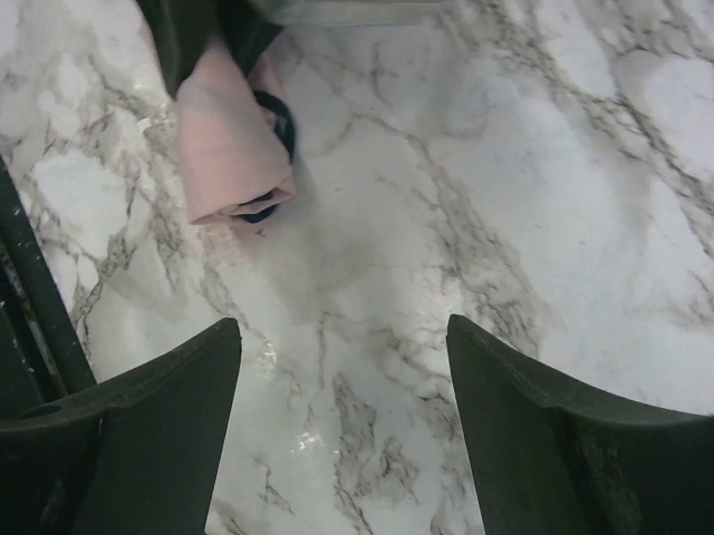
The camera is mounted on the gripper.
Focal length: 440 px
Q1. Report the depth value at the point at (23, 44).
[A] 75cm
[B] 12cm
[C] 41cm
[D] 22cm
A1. [D] 22cm

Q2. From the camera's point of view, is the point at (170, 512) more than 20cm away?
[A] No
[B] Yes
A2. [A] No

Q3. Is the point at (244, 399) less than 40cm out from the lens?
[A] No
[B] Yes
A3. [B] Yes

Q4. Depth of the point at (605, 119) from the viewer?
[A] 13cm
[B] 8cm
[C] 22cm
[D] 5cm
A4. [C] 22cm

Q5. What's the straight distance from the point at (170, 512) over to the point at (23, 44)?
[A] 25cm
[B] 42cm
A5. [A] 25cm

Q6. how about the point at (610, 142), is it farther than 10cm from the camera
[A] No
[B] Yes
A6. [B] Yes

